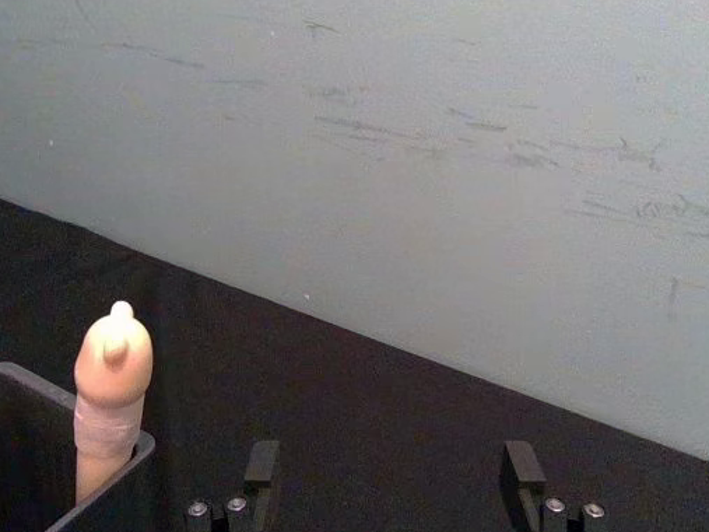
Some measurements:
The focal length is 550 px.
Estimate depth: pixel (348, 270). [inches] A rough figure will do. 17 inches.
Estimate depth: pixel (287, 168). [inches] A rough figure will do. 17 inches.
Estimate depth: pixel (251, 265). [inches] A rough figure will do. 19 inches.
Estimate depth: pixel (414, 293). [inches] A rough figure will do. 16 inches.
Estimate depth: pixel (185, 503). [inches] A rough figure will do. 12 inches.
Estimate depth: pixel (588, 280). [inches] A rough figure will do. 14 inches.
